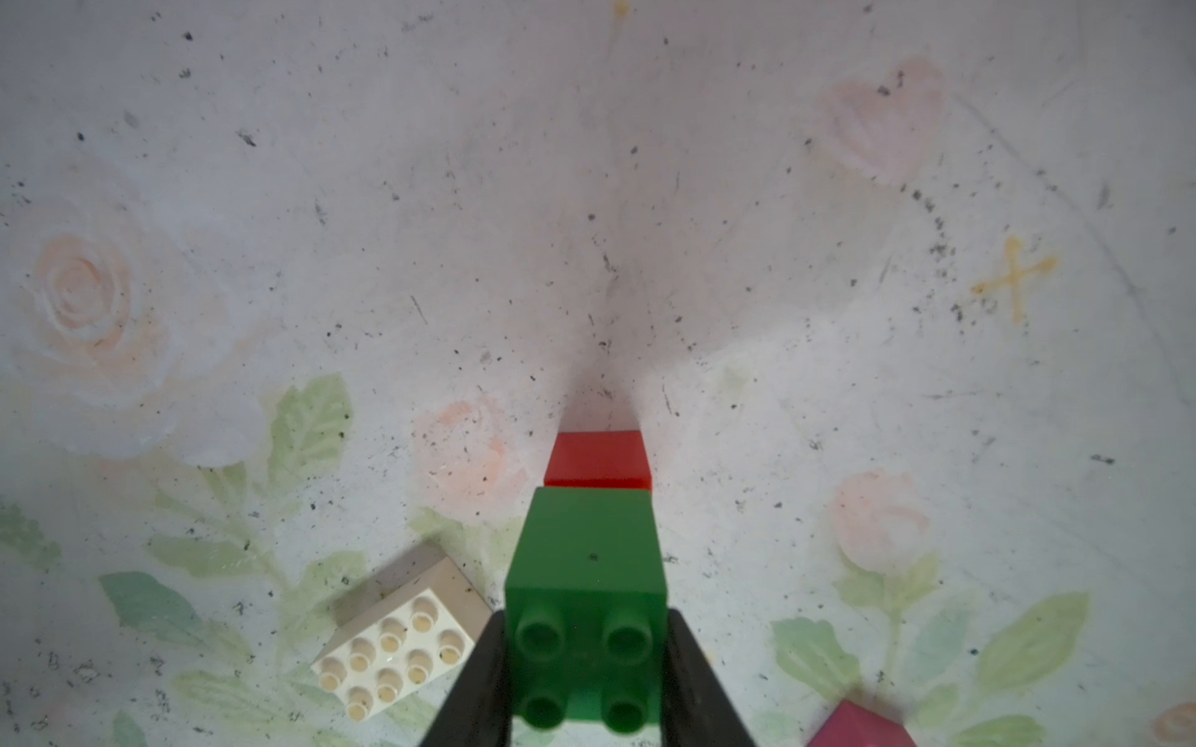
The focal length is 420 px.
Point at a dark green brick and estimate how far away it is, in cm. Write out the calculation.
Pixel: (587, 597)
Edge pixels: (506, 608), (666, 612)
Span in pixels = √((666 - 506)² + (612 - 608)²) = 160 px
Actual span ≈ 3.1 cm
Distance = focal length × actual span / span in pixels = 420 × 3.1 / 160 = 8.1 cm
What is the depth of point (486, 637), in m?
0.08
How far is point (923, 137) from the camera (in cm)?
13.1
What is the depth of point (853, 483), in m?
0.16
